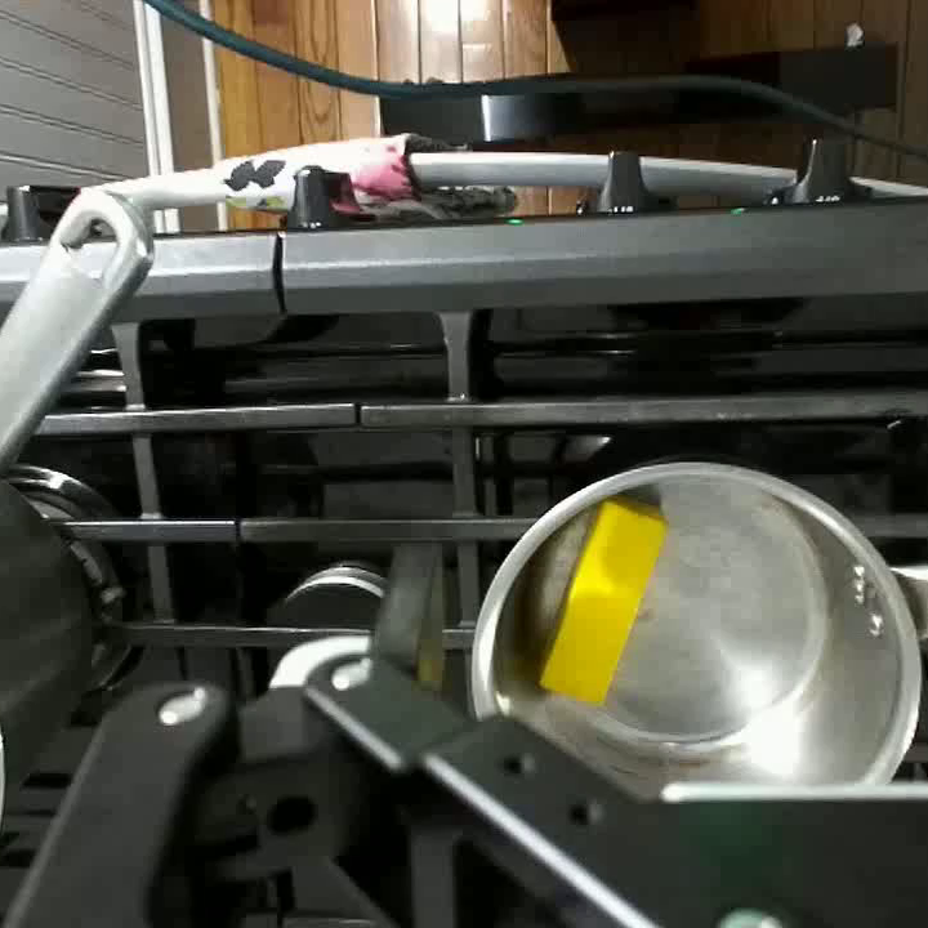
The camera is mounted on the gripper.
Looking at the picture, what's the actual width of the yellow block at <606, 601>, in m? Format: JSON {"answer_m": 0.030}
